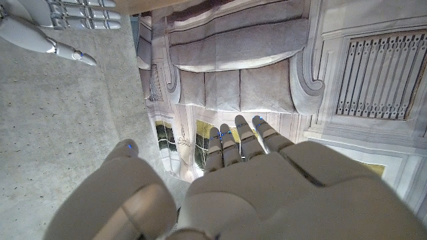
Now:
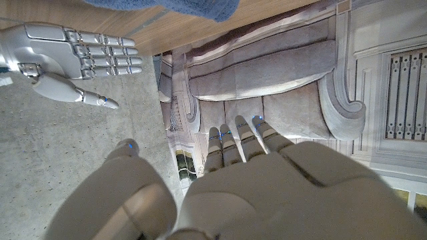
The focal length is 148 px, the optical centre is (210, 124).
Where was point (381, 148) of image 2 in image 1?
[331, 122]
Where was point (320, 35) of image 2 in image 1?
[296, 12]
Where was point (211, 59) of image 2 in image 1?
[193, 26]
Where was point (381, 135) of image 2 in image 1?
[332, 111]
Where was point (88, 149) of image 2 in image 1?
[58, 112]
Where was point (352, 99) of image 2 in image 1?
[315, 77]
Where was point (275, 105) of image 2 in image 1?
[251, 79]
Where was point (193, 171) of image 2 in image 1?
[173, 141]
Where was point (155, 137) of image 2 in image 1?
[133, 105]
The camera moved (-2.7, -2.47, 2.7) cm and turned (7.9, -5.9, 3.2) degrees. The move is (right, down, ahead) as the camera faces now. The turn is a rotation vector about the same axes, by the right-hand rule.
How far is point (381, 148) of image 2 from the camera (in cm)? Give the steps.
Same point in image 1: (331, 122)
Lens distortion: small
Without the rotation = (331, 122) rotated by (-7.9, 5.9, -3.2) degrees = (360, 135)
Shift in x = 360 - 381 = -21 px
Pixels from centre = 360 - 210 = 150 px
Depth = (focal length * move right - pixels from centre * move ahead) / shift = (148 * (-2.7) - 150 * 2.7) / (-21) = (-399.6 - 405) / (-21) = -804.6 / (-21) = 38.3 cm
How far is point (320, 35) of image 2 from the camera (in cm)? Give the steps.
Same point in image 1: (296, 12)
Lens distortion: small, but non-square pixels can throw off triangulation
Depth by eye ~ 41.1 cm
